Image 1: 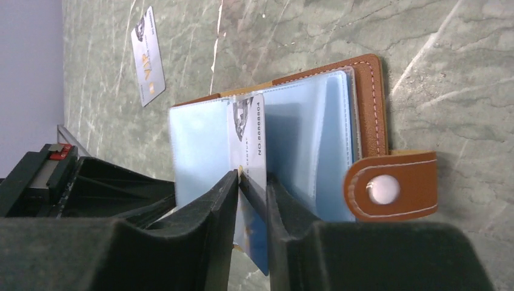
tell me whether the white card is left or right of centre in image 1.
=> Left
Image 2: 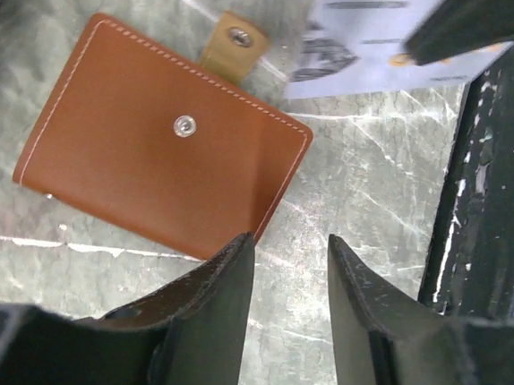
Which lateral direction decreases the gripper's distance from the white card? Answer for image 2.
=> Right
